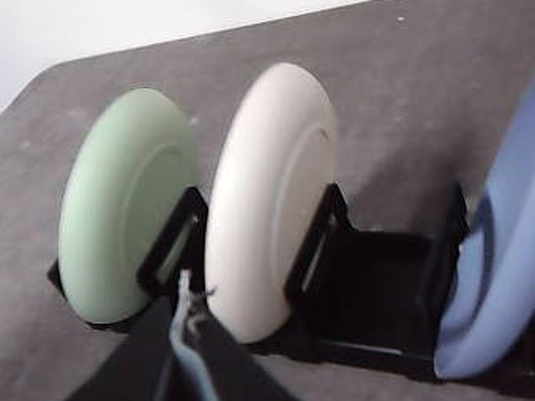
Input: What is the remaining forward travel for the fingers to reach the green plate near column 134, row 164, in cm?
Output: Estimated 38.7 centimeters.
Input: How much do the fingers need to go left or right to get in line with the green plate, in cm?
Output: It comes to 3.4 centimeters to the left.
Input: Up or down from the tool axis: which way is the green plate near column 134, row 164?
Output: Move the gripper down.
